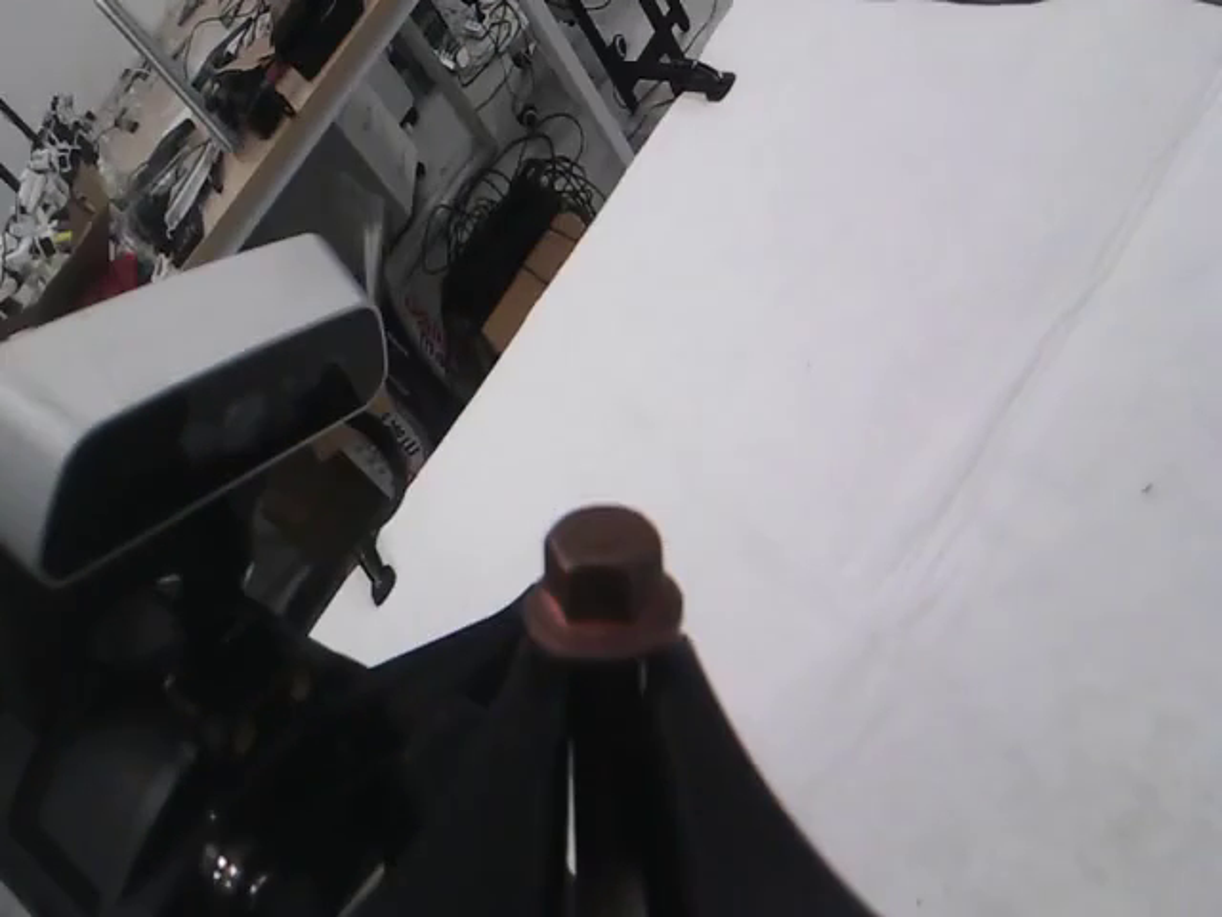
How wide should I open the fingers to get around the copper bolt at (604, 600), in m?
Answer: Measured across, the copper bolt at (604, 600) comes to 0.015m.
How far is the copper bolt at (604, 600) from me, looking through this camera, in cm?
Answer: The estimated depth of the copper bolt at (604, 600) from the camera is 10.2cm.
